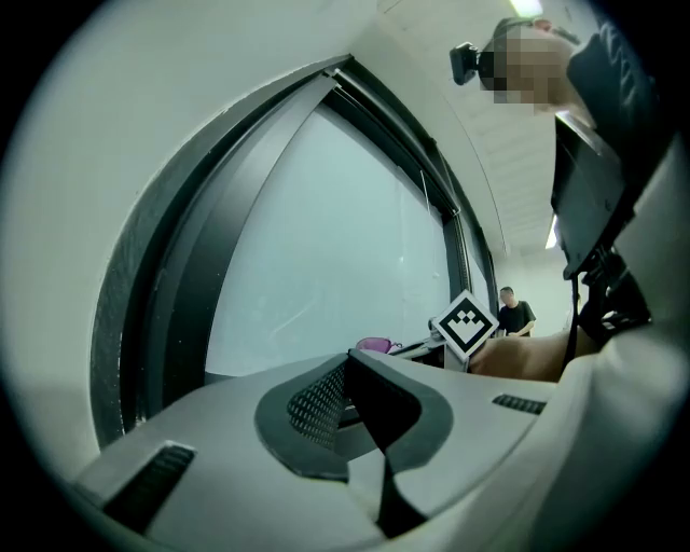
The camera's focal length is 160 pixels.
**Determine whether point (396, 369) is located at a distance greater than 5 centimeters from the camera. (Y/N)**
Y.

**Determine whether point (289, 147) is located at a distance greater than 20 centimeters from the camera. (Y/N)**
Y.

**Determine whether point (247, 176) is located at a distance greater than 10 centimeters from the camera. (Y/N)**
Y.

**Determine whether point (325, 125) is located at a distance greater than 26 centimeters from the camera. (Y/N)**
Y.

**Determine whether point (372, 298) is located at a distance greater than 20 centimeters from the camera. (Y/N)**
Y.

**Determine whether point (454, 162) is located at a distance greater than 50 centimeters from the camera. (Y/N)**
Y.

